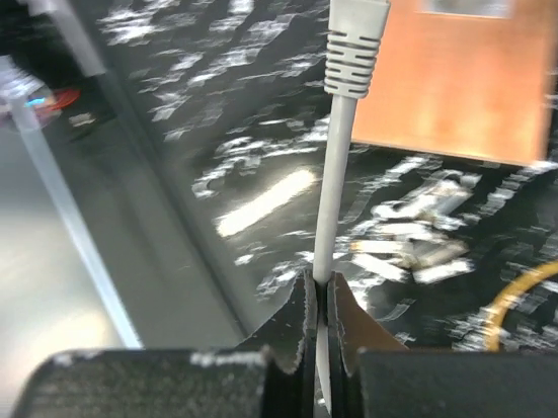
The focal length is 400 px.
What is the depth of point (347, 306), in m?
0.11
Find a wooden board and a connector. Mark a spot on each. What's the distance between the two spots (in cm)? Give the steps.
Wooden board: at (462, 83), depth: about 46.1 cm
Connector: at (359, 2), depth: about 8.9 cm
Gap in the image plane: about 19.1 cm
Depth gap = 46.1 - 8.9 = 37.2 cm
Straight-line distance = sqrt(gap in the image plane^2 + depth gap^2) = sqrt(19.1^2 + 37.2^2) = 41.8 cm
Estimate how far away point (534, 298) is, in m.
0.43
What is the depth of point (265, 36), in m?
0.52
